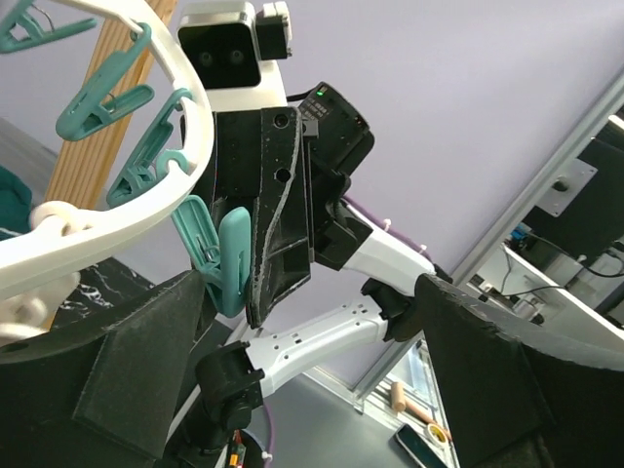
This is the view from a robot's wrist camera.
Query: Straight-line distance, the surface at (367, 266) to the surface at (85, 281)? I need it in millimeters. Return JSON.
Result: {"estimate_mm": 508}
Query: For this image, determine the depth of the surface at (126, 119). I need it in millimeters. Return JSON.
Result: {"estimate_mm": 364}
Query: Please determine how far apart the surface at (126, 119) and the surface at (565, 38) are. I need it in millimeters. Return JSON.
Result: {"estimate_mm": 655}
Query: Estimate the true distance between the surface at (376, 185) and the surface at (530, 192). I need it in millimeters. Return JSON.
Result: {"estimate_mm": 265}
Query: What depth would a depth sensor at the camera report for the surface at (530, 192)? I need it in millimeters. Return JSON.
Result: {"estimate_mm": 655}
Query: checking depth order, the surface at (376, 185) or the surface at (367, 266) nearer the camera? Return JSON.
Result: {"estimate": "surface at (367, 266)"}
